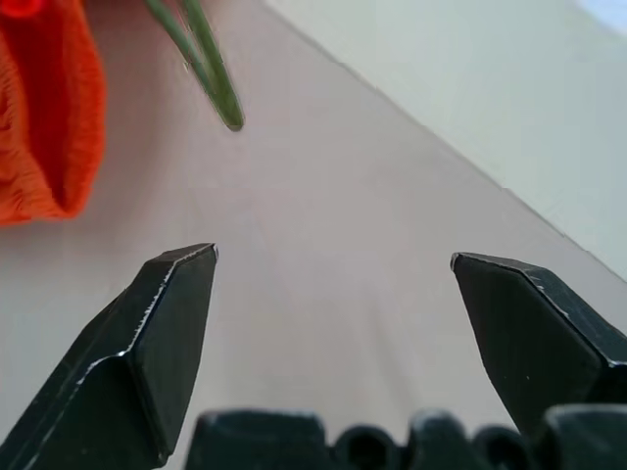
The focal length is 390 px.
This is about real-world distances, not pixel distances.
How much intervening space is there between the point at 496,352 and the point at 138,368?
0.07 m

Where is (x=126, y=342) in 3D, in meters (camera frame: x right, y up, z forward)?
(-0.027, -0.016, 0.058)

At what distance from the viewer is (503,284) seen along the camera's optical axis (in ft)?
0.26

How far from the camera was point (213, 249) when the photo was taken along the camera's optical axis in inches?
4.04

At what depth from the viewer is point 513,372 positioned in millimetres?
75

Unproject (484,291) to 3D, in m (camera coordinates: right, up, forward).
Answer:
(0.040, -0.013, 0.087)

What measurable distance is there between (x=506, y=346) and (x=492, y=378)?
0.034 ft

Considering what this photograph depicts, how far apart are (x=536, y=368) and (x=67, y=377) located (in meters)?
0.08

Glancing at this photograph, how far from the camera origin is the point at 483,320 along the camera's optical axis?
8.7 cm

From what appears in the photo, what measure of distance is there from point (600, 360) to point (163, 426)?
0.229ft

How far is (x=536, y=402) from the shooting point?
69 mm

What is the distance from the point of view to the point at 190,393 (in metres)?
0.08

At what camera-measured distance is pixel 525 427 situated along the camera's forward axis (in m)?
0.07

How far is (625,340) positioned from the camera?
0.198 ft

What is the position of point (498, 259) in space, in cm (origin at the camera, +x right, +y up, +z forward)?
(4.4, -0.6, 8.8)

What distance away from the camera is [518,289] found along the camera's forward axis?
0.241 ft
